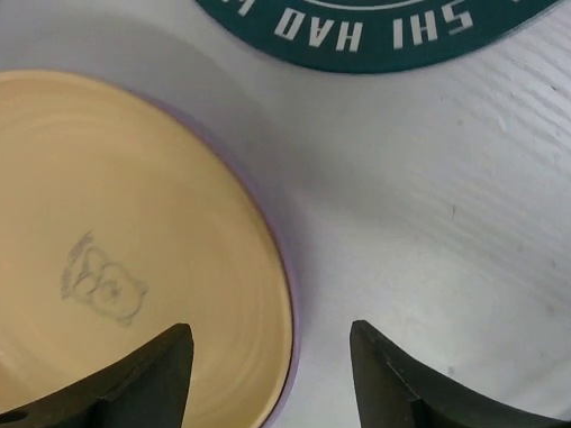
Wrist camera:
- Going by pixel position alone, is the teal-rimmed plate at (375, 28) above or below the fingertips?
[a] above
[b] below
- a
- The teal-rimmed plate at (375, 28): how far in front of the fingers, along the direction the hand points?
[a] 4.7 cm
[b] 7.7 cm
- b
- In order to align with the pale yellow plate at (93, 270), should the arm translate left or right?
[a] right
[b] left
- b
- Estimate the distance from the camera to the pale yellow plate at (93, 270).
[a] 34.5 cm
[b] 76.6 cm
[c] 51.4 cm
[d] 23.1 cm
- d
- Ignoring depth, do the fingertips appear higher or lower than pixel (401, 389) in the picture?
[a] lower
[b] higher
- b
